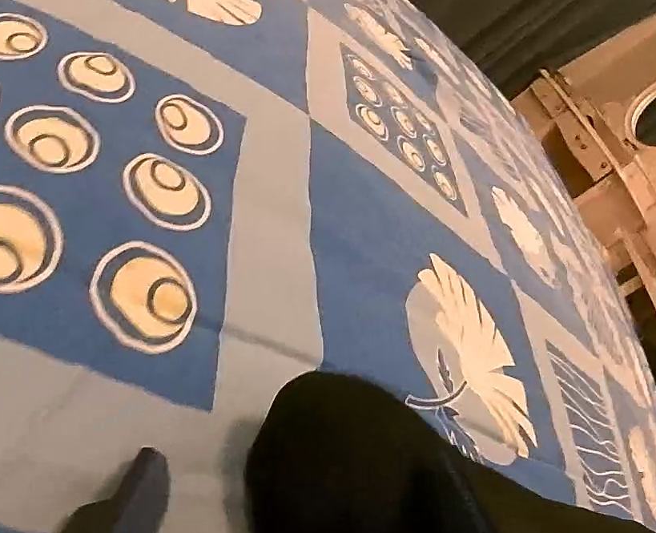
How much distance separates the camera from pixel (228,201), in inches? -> That's 8.1 inches.
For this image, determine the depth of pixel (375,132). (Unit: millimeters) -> Its depth is about 388 millimeters.
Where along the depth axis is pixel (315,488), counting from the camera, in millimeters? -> The depth is 119 millimeters.
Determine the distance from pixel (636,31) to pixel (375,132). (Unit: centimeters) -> ~357.4 centimeters
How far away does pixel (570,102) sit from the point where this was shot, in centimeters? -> Maybe 260.9 centimeters.
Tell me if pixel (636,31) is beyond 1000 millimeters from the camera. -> yes
